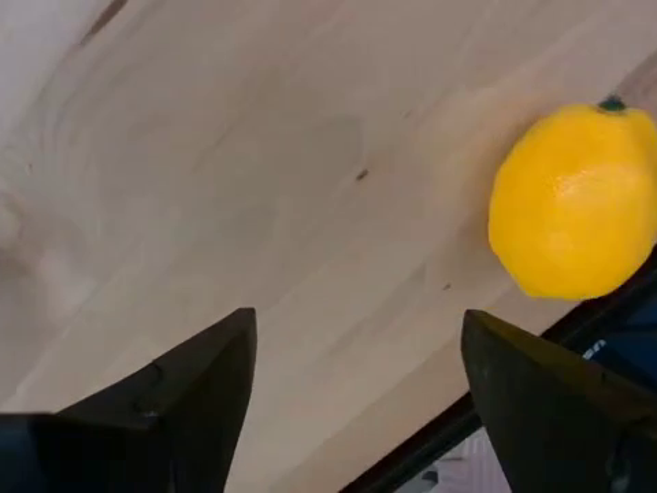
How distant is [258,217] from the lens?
161 mm

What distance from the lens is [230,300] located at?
0.584 ft

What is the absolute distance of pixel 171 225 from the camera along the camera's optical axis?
15.4cm

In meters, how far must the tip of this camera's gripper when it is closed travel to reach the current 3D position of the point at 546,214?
0.076

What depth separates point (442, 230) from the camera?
0.186 meters

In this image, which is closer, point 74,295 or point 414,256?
point 74,295

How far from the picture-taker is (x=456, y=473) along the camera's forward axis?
0.905 ft

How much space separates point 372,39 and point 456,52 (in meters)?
0.029

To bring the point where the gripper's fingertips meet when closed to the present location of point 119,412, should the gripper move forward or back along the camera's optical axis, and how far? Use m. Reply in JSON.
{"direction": "back", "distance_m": 0.052}

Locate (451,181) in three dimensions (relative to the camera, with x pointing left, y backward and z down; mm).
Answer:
(-47, -173, -25)

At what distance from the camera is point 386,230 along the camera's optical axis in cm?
17.9

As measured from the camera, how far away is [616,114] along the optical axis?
0.134 meters

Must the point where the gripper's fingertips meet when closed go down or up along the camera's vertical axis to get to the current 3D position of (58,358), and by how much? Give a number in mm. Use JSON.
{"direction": "down", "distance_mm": 25}

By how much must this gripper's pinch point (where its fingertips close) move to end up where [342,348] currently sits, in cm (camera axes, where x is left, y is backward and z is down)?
(-0.2, -10.1, 2.8)

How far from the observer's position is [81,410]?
59mm

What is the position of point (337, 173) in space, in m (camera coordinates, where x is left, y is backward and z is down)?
(-0.003, -0.159, -0.026)

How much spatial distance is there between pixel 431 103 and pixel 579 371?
0.352 feet

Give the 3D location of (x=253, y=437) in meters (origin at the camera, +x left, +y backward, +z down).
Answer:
(0.040, -0.232, 0.101)

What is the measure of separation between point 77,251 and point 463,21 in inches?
5.88

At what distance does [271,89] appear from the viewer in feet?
0.451

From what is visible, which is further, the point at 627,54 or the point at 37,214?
the point at 627,54

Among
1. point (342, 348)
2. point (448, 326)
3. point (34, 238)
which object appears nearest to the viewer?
point (448, 326)

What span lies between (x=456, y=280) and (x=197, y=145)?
12.7cm

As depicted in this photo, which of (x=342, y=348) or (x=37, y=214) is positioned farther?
(x=342, y=348)

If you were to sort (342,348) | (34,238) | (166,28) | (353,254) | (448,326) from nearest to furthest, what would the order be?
1. (448,326)
2. (166,28)
3. (34,238)
4. (353,254)
5. (342,348)

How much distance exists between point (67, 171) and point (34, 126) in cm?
1.6

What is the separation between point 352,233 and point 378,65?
62mm
